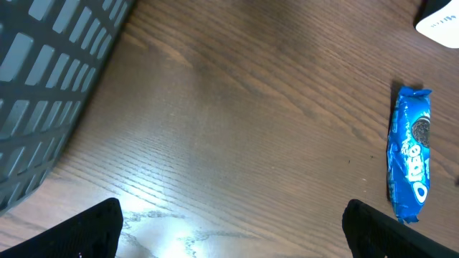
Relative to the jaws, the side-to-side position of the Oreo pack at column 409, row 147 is 26 centimeters to the right.
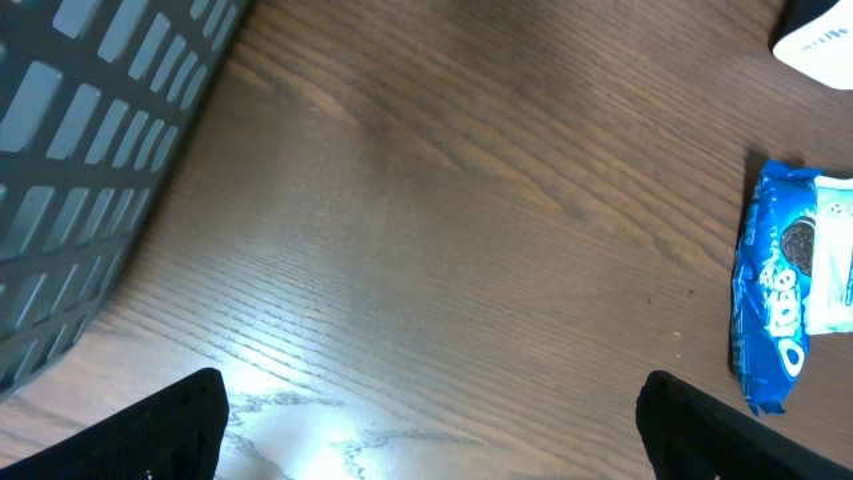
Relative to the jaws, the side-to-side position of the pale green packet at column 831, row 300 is 32 centimeters to the right.
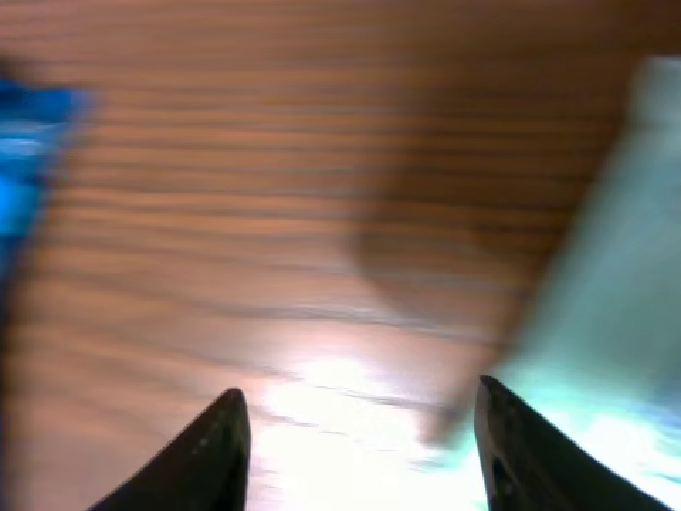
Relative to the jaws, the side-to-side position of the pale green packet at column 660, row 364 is 9 centimeters to the right.
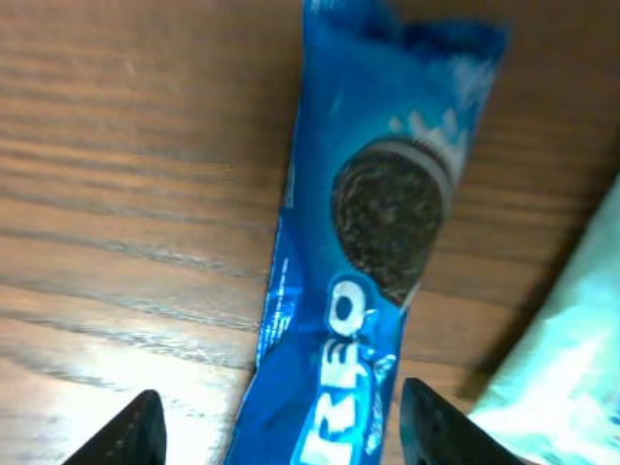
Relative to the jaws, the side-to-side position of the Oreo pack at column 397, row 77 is 3 centimeters to the right.
